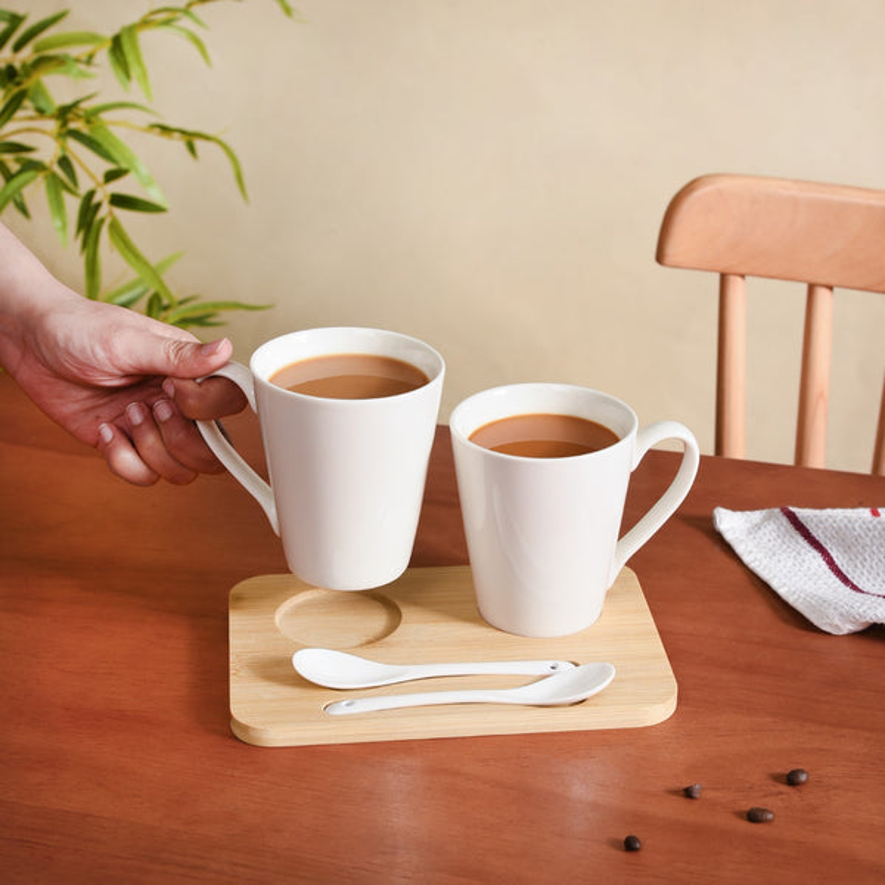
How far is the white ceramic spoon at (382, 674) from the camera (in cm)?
75.4
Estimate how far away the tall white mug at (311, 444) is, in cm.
75.3
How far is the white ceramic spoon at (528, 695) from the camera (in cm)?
72.7
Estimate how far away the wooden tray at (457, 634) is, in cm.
78.3
